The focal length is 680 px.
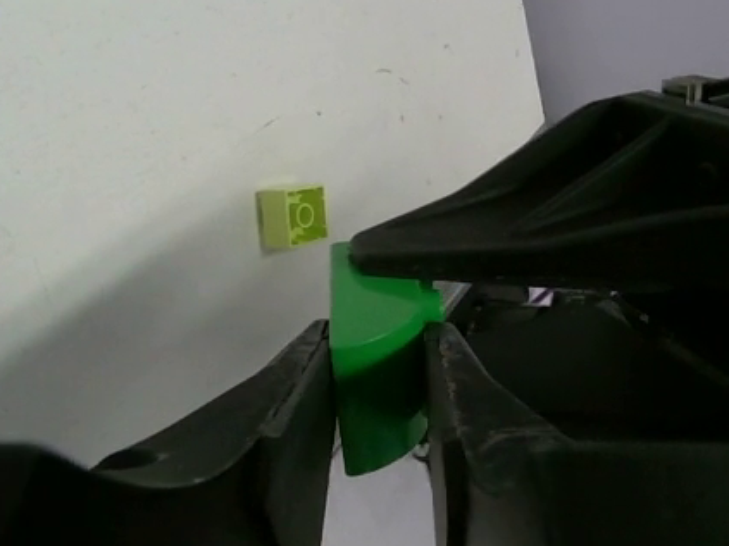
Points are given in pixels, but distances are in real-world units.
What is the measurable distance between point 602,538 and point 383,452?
110mm

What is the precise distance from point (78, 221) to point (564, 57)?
1.780ft

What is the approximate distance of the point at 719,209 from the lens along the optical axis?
12.0 centimetres

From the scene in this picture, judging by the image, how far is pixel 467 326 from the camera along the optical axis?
1.785ft

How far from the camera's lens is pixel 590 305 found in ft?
0.629

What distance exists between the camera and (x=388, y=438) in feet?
0.452

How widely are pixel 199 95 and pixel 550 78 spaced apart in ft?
1.543

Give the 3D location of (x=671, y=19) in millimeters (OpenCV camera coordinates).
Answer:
(287, -237, 608)

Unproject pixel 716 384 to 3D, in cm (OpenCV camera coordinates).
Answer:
(8.3, 2.6, 15.4)

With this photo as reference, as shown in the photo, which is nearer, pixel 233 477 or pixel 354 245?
pixel 233 477

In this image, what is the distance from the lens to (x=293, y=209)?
371mm

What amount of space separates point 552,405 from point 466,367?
0.180 ft

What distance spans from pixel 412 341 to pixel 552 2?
616 mm

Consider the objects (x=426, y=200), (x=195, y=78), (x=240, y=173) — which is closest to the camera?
(x=195, y=78)

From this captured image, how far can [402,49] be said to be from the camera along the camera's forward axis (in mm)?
470

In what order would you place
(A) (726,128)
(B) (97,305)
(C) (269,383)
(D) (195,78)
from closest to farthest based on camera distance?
(C) (269,383)
(A) (726,128)
(B) (97,305)
(D) (195,78)

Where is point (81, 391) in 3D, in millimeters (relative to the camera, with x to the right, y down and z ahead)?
(-124, 52, 305)

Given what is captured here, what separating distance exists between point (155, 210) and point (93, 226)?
32 mm

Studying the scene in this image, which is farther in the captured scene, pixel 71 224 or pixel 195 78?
pixel 195 78

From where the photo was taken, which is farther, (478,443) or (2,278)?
(2,278)

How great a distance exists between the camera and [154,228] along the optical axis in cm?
32.7

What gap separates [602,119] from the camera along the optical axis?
0.551 ft

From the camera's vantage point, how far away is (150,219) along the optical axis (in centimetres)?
32.4
